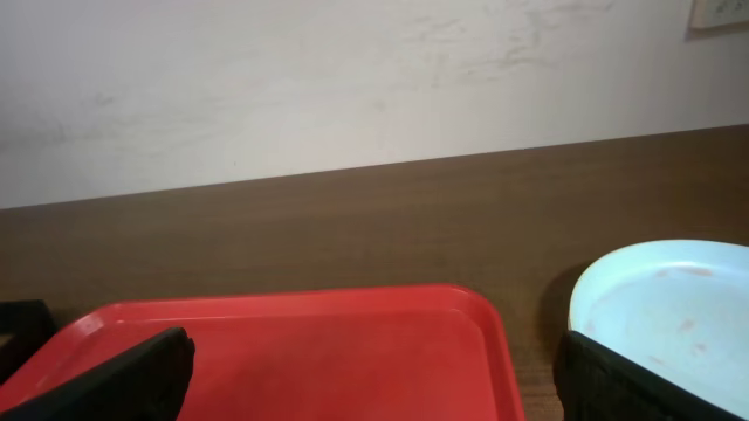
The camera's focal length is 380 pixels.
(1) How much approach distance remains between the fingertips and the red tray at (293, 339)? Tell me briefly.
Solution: 17.9 cm or so.
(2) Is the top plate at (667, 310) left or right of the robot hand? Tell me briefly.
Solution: My answer: right.
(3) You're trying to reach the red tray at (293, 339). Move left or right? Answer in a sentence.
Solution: Pretty sure it's left.
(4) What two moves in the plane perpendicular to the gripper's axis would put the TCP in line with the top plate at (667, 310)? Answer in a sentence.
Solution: Go 22.3 cm to the right and 11.7 cm down.
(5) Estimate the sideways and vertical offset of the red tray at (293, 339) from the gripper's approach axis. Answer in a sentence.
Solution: To line the gripper up with the red tray at (293, 339) in its own frame, it should move 6.8 cm to the left and 16.7 cm down.
